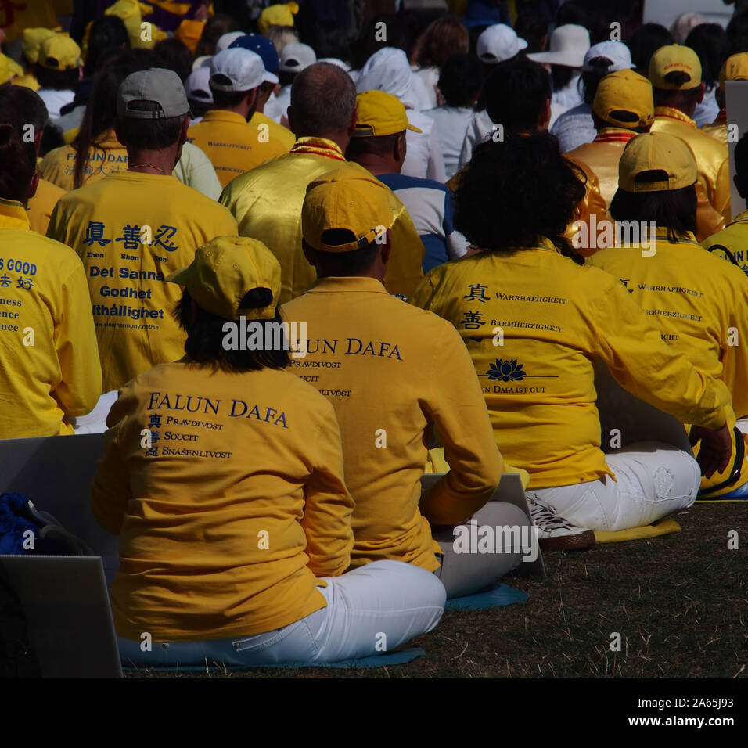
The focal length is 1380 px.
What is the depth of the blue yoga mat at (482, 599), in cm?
455.1
